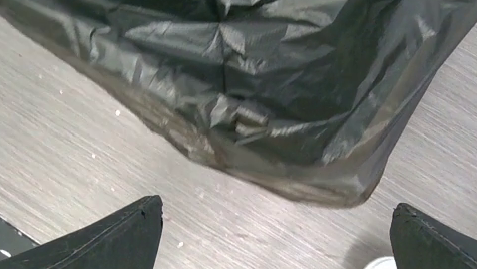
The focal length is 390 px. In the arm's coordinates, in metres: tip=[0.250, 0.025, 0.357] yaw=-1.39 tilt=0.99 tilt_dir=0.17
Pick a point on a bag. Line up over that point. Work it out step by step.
Bag: at (260, 41)
Where the gripper would land: (273, 208)
Offset right in the picture ≈ -0.007 m
Offset up in the picture ≈ 0.078 m
Picture right, in the arm's axes = (cos(yaw), sin(yaw)) = (cos(-1.39), sin(-1.39)) = (0.180, -0.984)
Picture up, in the arm's axes = (-sin(yaw), cos(yaw)) = (0.984, 0.180)
Move = offset right × picture right + offset up × picture up = -0.007 × (0.180, -0.984) + 0.078 × (0.984, 0.180) = (0.075, 0.021) m
Goal = tip + move = (0.250, 0.025) + (0.075, 0.021) = (0.325, 0.046) m
Distance to move = √(0.075² + 0.021²) = 0.078 m
Lined up to begin with (within 0.02 m)? 0.078 ≥ 0.02, so no
